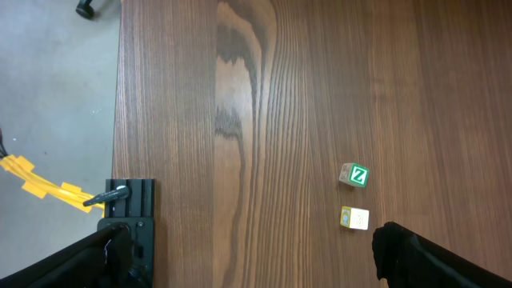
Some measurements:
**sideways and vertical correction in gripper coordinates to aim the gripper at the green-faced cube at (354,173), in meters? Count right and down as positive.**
[0.151, 0.143]

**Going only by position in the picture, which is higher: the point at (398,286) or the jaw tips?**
the jaw tips

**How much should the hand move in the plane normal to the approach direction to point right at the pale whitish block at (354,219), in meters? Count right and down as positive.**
[0.149, 0.202]

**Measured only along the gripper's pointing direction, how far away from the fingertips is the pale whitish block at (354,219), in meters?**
0.232

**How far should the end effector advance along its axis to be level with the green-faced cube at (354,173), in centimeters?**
26.9

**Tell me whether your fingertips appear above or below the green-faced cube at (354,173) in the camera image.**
below

